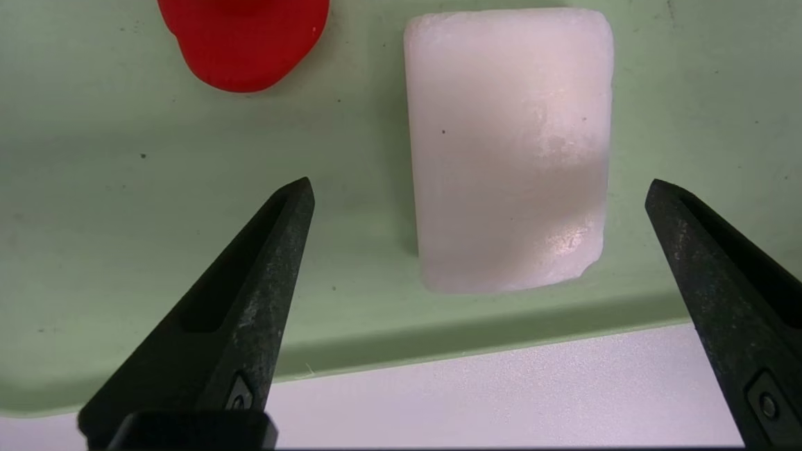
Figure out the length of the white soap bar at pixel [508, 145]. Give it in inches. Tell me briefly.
The longest visible dimension of the white soap bar at pixel [508, 145] is 3.3 inches.
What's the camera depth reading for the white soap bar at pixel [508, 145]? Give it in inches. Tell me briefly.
Along the camera's viewing axis, the white soap bar at pixel [508, 145] is 5.1 inches out.
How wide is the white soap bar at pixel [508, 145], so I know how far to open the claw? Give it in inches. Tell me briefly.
The real-world width of the white soap bar at pixel [508, 145] is close to 2.3 inches.
